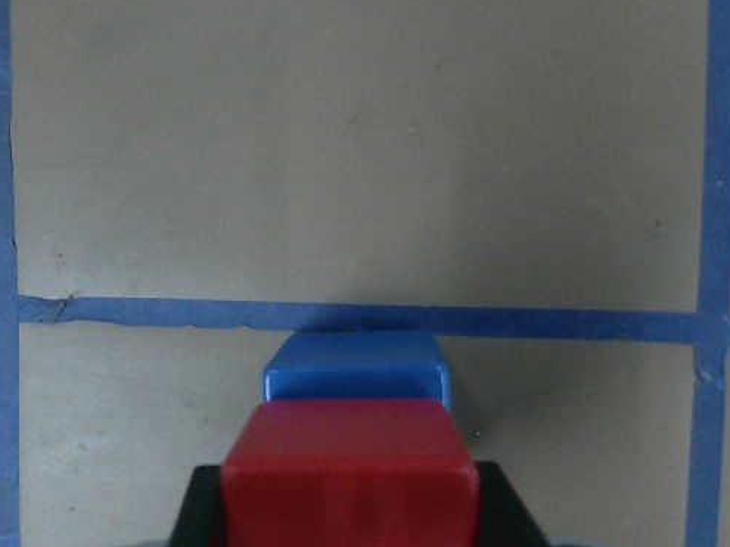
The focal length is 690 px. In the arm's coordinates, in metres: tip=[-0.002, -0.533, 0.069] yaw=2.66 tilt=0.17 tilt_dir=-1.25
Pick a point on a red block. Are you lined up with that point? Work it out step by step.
Red block: pixel (351, 490)
Spot straight below the gripper: (343, 500)
Offset right in the image ~ 0.003 m
Offset up in the image ~ 0.009 m
Image right, in the arm's axes = (cos(yaw), sin(yaw)) = (cos(2.66), sin(2.66)) = (-0.886, 0.463)
Image up, in the arm's axes = (-sin(yaw), cos(yaw)) = (-0.463, -0.886)
Move = offset right * image right + offset up * image up = 0.003 * (-0.886, 0.463) + 0.009 * (-0.463, -0.886) = (-0.007, -0.007) m
Goal = tip + move = (-0.002, -0.533) + (-0.007, -0.007) = (-0.009, -0.540) m
Distance to move = sqrt((-0.007)**2 + (-0.007)**2) = 0.010 m
Lined up (within 0.02 m)? 0.010 < 0.02, so yes
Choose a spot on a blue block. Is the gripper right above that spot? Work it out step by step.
Blue block: pixel (357, 366)
Spot straight below the gripper: (343, 500)
Offset right in the image ~ 0.004 m
Offset up in the image ~ 0.028 m
Image right, in the arm's axes = (cos(yaw), sin(yaw)) = (cos(2.66), sin(2.66)) = (-0.886, 0.463)
Image up, in the arm's axes = (-sin(yaw), cos(yaw)) = (-0.463, -0.886)
Move = offset right * image right + offset up * image up = 0.004 * (-0.886, 0.463) + 0.028 * (-0.463, -0.886) = (-0.017, -0.023) m
Goal = tip + move = (-0.002, -0.533) + (-0.017, -0.023) = (-0.019, -0.556) m
Distance to move = sqrt((-0.017)**2 + (-0.023)**2) = 0.029 m
Lined up (within 0.02 m)? 0.029 >= 0.02, so no
